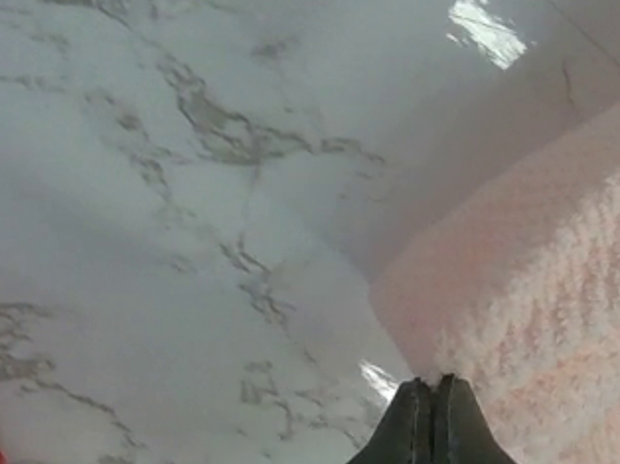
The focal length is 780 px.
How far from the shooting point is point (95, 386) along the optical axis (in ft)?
0.64

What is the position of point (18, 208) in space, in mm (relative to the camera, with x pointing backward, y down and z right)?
(-186, -5, -64)

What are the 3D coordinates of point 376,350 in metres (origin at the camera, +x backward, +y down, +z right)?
(-0.200, 0.031, 0.017)

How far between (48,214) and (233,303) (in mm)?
46

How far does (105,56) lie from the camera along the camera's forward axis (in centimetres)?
18.1

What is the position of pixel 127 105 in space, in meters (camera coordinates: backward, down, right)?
(-0.183, -0.028, -0.039)

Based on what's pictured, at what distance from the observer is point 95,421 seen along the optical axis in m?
0.20

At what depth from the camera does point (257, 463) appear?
20.4cm

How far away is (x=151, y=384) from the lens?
0.20 meters

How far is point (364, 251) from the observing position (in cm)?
19.4

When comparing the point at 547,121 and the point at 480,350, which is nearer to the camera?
the point at 480,350

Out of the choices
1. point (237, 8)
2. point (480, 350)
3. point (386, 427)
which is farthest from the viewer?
point (237, 8)

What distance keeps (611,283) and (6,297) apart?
136 millimetres

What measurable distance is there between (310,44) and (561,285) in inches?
3.15

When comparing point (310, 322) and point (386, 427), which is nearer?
point (386, 427)

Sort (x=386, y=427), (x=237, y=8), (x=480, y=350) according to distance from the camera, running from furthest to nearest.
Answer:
(x=237, y=8)
(x=480, y=350)
(x=386, y=427)

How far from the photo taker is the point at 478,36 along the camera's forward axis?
185mm

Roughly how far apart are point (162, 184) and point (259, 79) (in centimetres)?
3.3

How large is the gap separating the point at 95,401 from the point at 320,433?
0.184 feet

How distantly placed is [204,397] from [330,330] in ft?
0.12

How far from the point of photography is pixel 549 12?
7.29 inches

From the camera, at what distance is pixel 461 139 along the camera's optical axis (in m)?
0.19
